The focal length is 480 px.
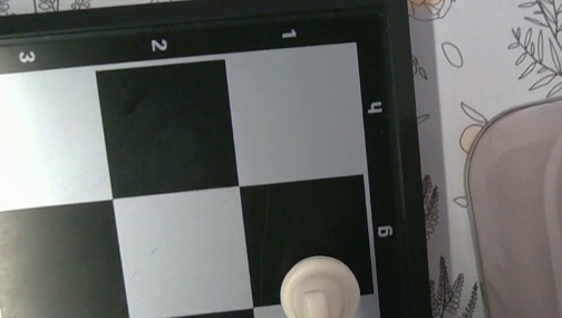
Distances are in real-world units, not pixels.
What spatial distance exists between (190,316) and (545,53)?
12.4 centimetres

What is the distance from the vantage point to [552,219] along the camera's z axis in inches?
3.59

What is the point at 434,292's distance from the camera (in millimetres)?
138

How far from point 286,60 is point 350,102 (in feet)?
0.062

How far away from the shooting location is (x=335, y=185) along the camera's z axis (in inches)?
4.78

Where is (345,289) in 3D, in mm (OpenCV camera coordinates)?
(15, 30, 107)

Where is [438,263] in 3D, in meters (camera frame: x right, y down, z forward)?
(0.047, 0.031, 0.138)

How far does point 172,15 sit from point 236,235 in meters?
0.056

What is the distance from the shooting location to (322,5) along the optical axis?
0.400 feet

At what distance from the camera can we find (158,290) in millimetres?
122

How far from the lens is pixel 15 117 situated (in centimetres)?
12.2

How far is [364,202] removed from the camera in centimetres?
12.1

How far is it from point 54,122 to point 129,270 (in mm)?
41

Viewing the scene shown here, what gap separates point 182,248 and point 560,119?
0.093 meters

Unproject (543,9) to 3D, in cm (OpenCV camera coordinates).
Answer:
(7.6, -4.3, 13.6)

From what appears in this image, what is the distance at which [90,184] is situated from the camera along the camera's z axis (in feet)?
0.401

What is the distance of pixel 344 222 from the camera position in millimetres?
122
